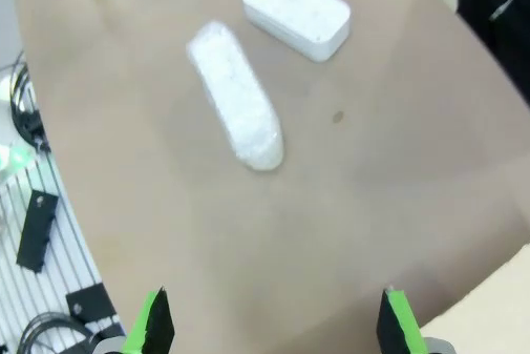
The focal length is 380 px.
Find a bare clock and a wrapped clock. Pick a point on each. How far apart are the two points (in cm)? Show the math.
Bare clock: at (297, 13), depth ≈ 42.5 cm
Wrapped clock: at (235, 110), depth ≈ 37.9 cm
Offset across the image ≈ 15.2 cm
Depth offset = 42.5 − 37.9 = 4.6 cm
Distance = √(offset across the image² + depth offset²) = √(15.2² + 4.6²) = 15.9 cm
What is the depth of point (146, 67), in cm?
49.8
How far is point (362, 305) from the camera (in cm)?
39.9
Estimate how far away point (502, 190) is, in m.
0.40
